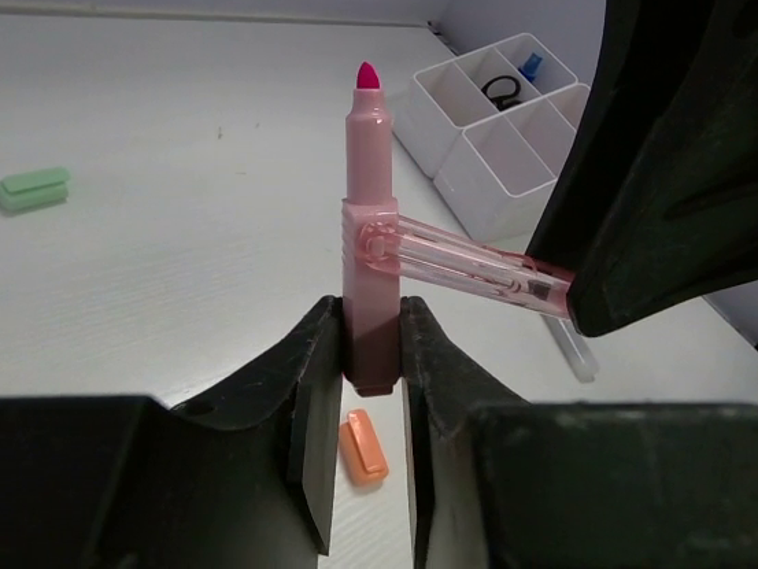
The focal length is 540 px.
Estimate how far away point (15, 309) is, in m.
0.320
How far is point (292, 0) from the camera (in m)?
0.715
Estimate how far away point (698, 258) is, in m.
0.131
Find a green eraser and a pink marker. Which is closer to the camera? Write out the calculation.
Green eraser: at (34, 188), depth ≈ 36.4 cm
Pink marker: at (372, 294), depth ≈ 12.4 cm
Compare the depths: 12.4 < 36.4
Answer: pink marker
